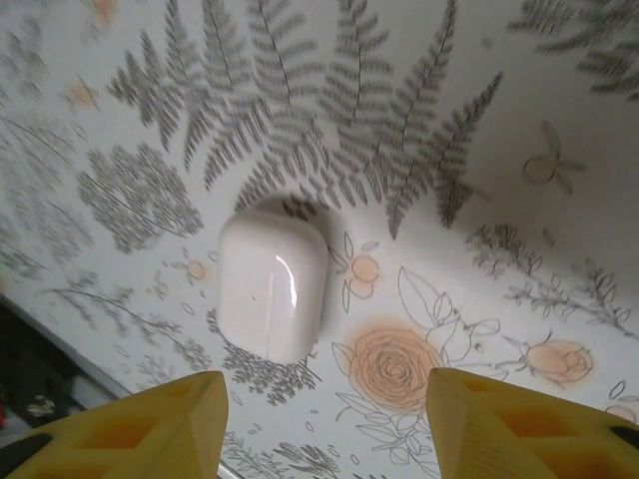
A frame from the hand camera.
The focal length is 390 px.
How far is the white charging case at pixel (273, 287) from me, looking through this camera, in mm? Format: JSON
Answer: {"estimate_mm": 144}
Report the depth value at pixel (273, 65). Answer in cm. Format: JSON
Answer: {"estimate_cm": 14}
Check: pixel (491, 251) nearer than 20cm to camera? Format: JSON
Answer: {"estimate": true}
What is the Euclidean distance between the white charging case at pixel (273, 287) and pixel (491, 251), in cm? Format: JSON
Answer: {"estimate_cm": 8}
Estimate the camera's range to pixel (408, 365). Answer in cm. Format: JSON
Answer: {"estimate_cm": 15}
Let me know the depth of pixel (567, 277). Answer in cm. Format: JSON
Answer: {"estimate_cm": 12}
